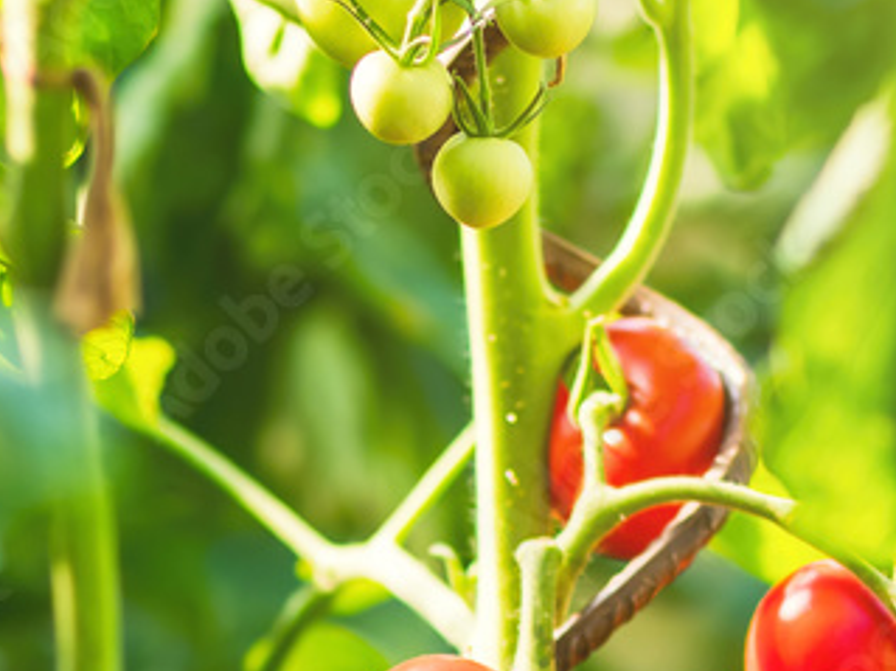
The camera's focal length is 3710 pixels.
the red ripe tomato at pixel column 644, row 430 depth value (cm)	69.1
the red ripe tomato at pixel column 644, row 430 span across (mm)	31
